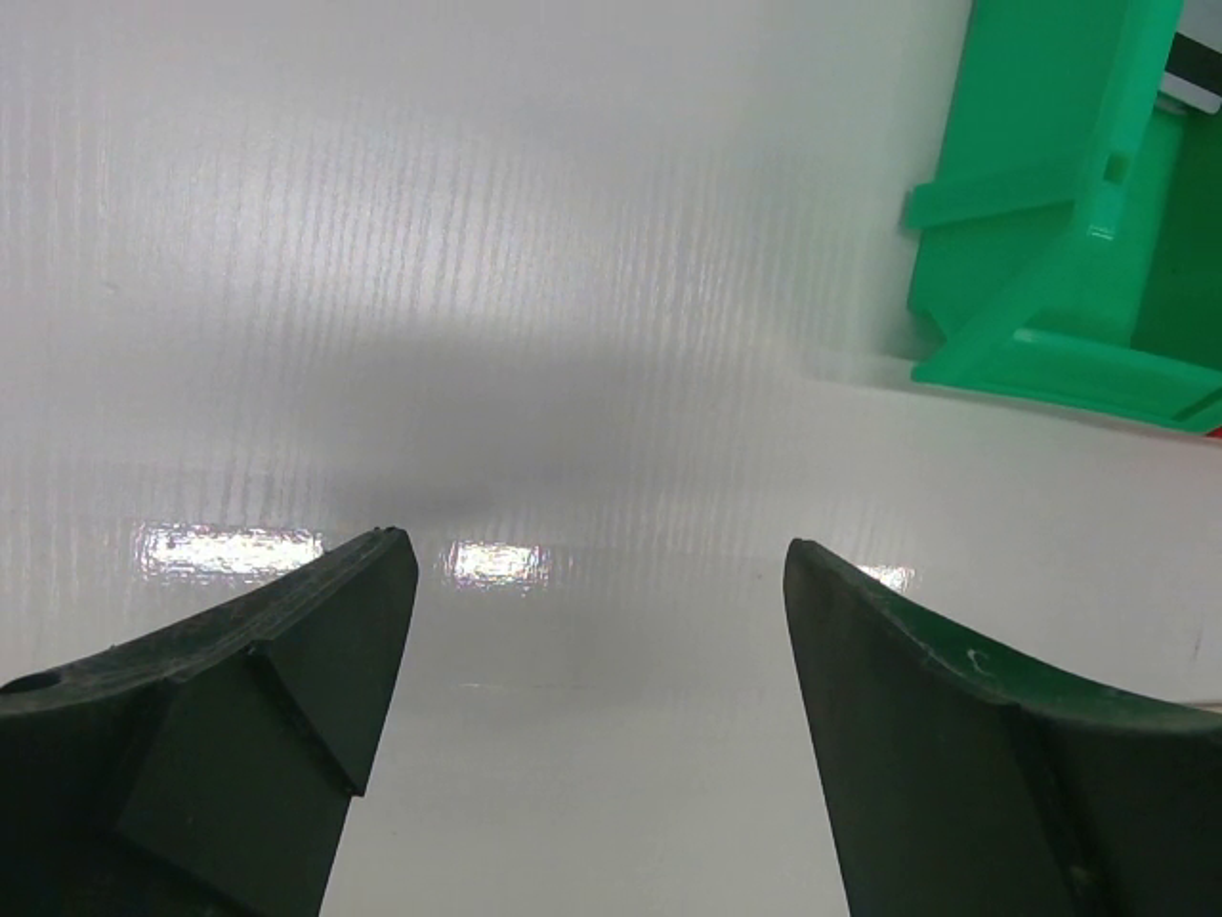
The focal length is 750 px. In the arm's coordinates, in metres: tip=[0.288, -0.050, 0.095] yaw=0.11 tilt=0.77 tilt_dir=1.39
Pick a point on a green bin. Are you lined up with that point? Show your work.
Green bin: at (1100, 209)
Going straight down, the gripper lands at: (533, 474)
Gap right in the picture ~ 0.127 m
Gap up in the picture ~ 0.074 m
Picture right, in the arm's axes = (cos(yaw), sin(yaw)) = (cos(0.11), sin(0.11)) = (0.994, 0.110)
Picture up, in the arm's axes = (-sin(yaw), cos(yaw)) = (-0.110, 0.994)
Move = gap right * picture right + gap up * picture up = 0.127 * (0.994, 0.110) + 0.074 * (-0.110, 0.994) = (0.118, 0.088) m
Goal = tip + move = (0.288, -0.050) + (0.118, 0.088) = (0.406, 0.038) m
Distance to move = sqrt(0.118**2 + 0.088**2) = 0.147 m
Lined up (within 0.02 m)? 0.147 >= 0.02, so no
